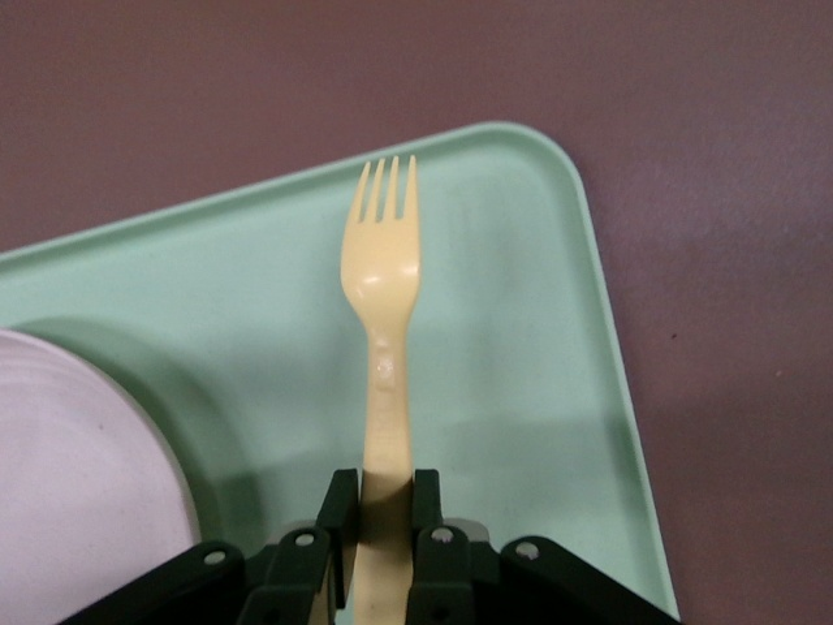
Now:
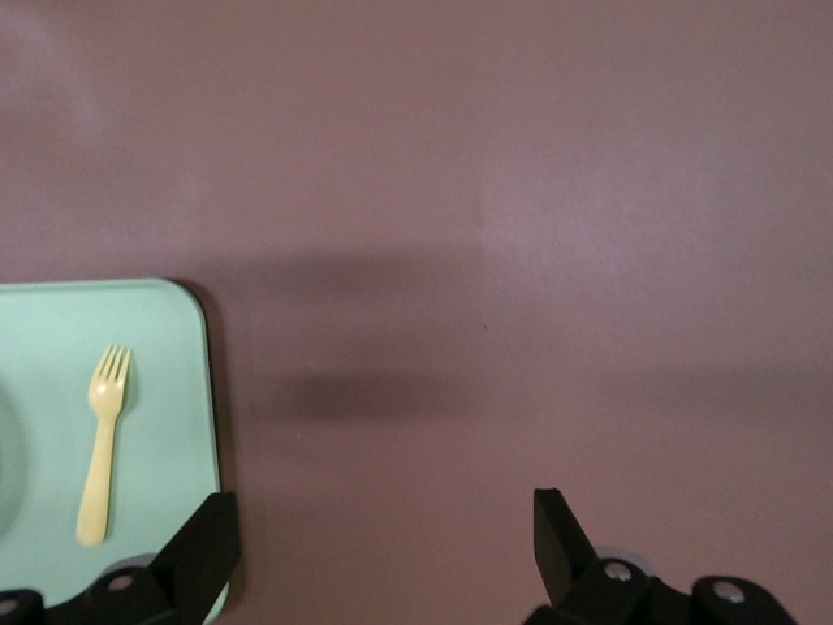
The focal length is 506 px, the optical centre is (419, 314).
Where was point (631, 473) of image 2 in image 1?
out of view
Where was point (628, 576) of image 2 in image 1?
on the gripper
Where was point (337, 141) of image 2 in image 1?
out of view
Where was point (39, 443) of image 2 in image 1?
[282, 494]
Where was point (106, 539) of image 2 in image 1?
out of view
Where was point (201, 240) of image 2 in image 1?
[537, 70]
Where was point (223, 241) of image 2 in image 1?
[578, 63]
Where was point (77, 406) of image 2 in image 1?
[344, 414]
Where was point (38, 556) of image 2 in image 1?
out of view
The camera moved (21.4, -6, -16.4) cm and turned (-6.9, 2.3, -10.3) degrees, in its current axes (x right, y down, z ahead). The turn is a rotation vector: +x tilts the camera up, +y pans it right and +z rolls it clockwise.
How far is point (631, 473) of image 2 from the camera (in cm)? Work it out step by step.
In image 1: out of view, so can't triangulate
Depth by eye ≈ 34.7 cm
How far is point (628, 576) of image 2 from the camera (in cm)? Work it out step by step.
In image 1: it moves with the camera, so can't triangulate
Depth by eye ≈ 10.1 cm
